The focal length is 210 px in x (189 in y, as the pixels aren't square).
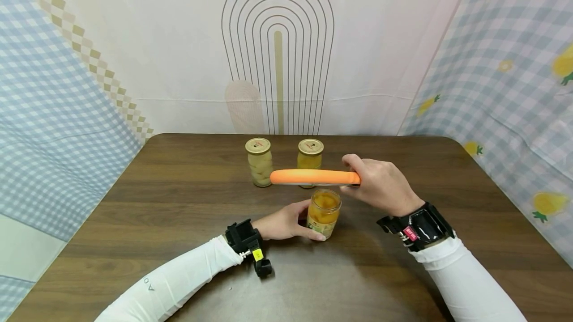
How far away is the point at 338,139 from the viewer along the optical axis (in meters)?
0.707

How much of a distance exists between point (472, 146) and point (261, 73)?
2.099 ft

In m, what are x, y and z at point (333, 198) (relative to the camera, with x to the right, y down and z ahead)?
(0.089, 0.076, 0.389)

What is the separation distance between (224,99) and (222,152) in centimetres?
17.2

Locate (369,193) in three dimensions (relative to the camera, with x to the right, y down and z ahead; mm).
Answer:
(137, 58, 345)

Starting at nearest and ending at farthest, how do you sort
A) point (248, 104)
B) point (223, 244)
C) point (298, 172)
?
1. point (298, 172)
2. point (223, 244)
3. point (248, 104)

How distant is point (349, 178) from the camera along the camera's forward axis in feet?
1.068

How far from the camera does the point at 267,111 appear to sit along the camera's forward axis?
0.632 metres

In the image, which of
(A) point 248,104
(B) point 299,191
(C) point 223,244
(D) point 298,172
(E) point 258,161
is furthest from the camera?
(A) point 248,104

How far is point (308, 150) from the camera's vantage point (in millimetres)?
452

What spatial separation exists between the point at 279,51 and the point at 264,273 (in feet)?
1.688

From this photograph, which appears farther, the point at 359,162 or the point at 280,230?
the point at 280,230

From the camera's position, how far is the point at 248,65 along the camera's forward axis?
1.703ft

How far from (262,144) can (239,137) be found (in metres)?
0.276

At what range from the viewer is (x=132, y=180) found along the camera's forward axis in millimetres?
568

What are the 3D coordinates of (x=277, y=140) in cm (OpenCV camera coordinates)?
(-2.3, -7.5, 70.9)

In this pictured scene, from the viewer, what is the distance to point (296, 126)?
2.239 feet

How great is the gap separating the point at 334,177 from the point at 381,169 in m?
0.075

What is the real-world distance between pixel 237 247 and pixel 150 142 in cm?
52.3

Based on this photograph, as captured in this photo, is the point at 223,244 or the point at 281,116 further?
the point at 281,116

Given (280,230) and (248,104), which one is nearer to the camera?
(280,230)

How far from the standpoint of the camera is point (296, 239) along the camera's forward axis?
0.461 metres

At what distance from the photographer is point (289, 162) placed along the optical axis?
0.602 m
